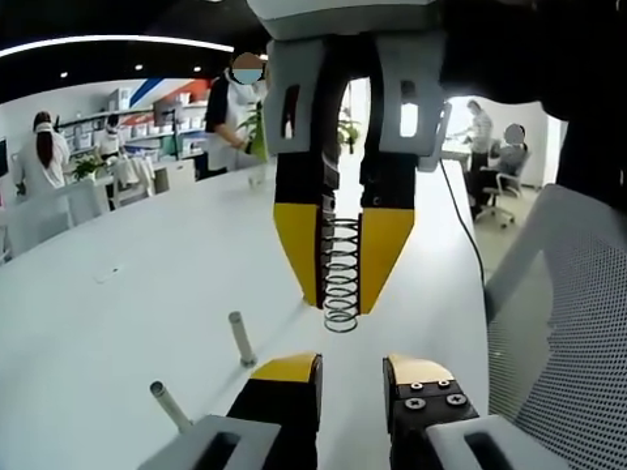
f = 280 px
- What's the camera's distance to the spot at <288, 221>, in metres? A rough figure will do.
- 0.11 m
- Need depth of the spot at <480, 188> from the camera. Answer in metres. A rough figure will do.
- 2.70 m
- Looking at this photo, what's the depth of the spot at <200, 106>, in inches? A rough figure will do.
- 144 in
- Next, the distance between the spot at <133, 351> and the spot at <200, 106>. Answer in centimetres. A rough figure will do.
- 429 cm
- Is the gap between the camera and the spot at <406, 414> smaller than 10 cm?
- yes
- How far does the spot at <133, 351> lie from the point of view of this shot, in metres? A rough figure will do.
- 0.24 m
